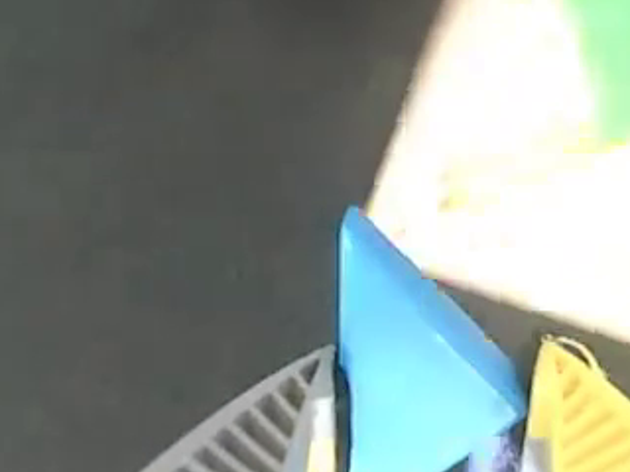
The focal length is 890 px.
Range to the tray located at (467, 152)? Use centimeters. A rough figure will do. approximately 18 cm
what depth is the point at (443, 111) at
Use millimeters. approximately 175 mm
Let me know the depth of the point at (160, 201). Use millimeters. approximately 196 mm
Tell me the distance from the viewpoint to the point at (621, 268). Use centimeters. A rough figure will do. approximately 18 cm
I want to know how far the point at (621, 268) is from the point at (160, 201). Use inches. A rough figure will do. approximately 4 in
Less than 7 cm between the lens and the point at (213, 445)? no
